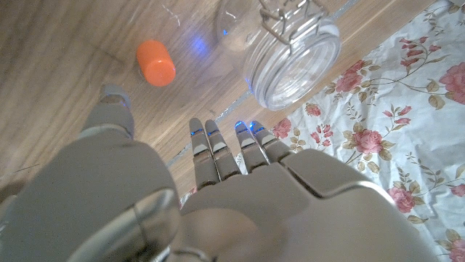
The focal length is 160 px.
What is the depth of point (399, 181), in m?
0.352
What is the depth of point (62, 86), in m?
0.132
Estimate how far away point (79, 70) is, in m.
0.129
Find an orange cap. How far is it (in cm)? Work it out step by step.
Position in the image: (156, 62)
Edge pixels: (141, 69), (170, 56)
Size in the image = √((170 − 141)² + (69 − 56)²) = 32 px
Physical size ≈ 2.5 cm
Distance = focal length × physical size ÷ size in the image = 160 × 2.5 ÷ 32 = 12.5 cm
